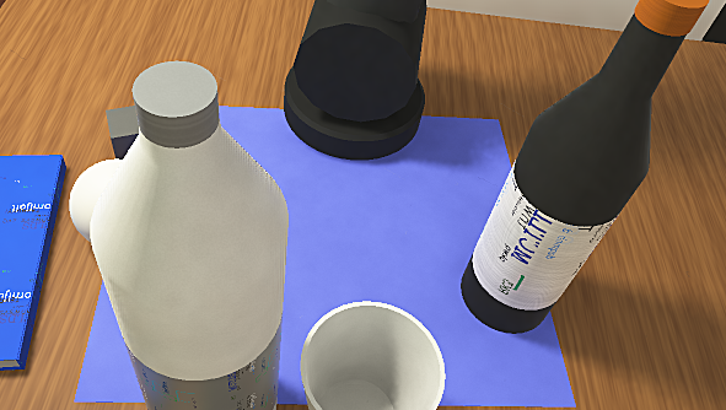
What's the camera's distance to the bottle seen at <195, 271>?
258mm
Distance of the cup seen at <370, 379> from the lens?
493mm
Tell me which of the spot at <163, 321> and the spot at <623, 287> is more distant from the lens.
The spot at <623, 287>
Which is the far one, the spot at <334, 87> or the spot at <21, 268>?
The spot at <334, 87>
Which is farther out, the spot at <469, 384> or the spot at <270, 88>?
The spot at <270, 88>
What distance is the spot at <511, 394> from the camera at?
509mm
